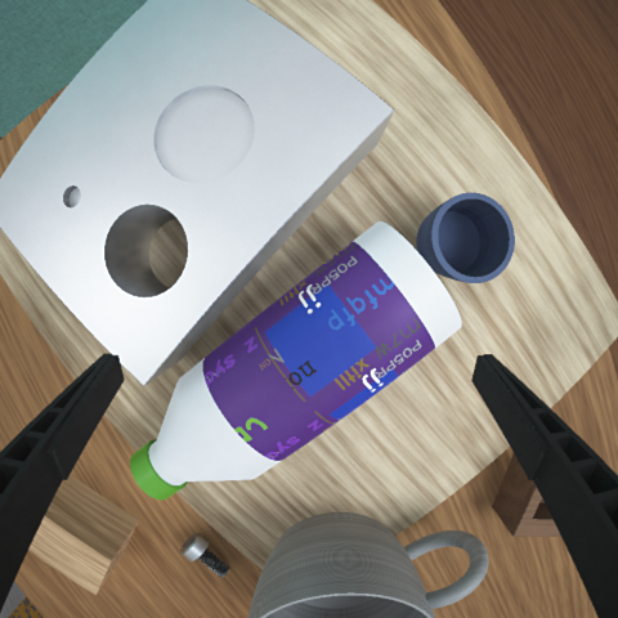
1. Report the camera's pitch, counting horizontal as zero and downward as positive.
approximately 84°
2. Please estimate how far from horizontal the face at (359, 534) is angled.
approximately 83°
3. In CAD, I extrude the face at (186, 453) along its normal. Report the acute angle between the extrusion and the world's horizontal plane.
approximately 62°
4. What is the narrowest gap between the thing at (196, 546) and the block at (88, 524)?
approximately 0.03 metres
